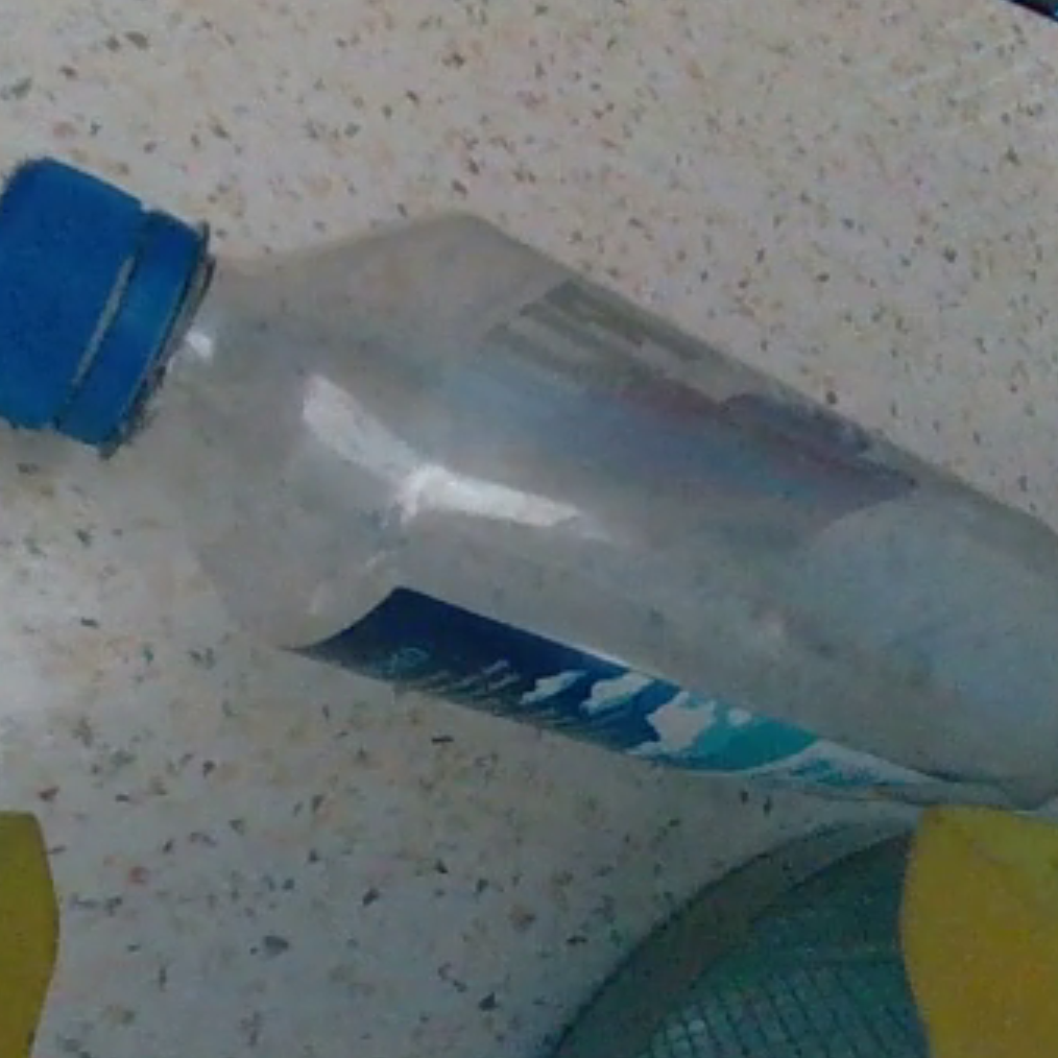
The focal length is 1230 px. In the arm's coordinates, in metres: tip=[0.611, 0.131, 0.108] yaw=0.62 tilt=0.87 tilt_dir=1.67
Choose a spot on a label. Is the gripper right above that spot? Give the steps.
Label: at (580, 702)
Going straight down, the gripper lands at: (151, 820)
Gap right in the picture ≈ 0.041 m
Gap up in the picture ≈ 0.014 m
Picture right, in the arm's axes = (cos(yaw), sin(yaw)) = (cos(0.62), sin(0.62)) = (0.814, 0.581)
Picture up, in the arm's axes = (-sin(yaw), cos(yaw)) = (-0.581, 0.814)
Move = gap right * picture right + gap up * picture up = 0.041 * (0.814, 0.581) + 0.014 * (-0.581, 0.814) = (0.025, 0.035) m
Goal = tip + move = (0.611, 0.131) + (0.025, 0.035) = (0.636, 0.166) m
Distance to move = sqrt(0.025^2 + 0.035^2) = 0.043 m
Lined up (within 0.02 m)? 0.043 >= 0.02, so no
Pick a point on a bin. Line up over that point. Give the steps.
Bin: at (768, 1031)
Going straight down, the gripper lands at: (151, 820)
Gap right in the picture ≈ 0.076 m
Gap up in the picture ≈ -0.029 m
Picture right, in the arm's axes = (cos(yaw), sin(yaw)) = (cos(0.62), sin(0.62)) = (0.814, 0.581)
Picture up, in the arm's axes = (-sin(yaw), cos(yaw)) = (-0.581, 0.814)
Move = gap right * picture right + gap up * picture up = 0.076 * (0.814, 0.581) + (-0.029) * (-0.581, 0.814) = (0.079, 0.021) m
Goal = tip + move = (0.611, 0.131) + (0.079, 0.021) = (0.690, 0.152) m
Distance to move = sqrt(0.079^2 + 0.021^2) = 0.082 m
Lined up before moving (within 0.02 m)? 0.082 >= 0.02, so no
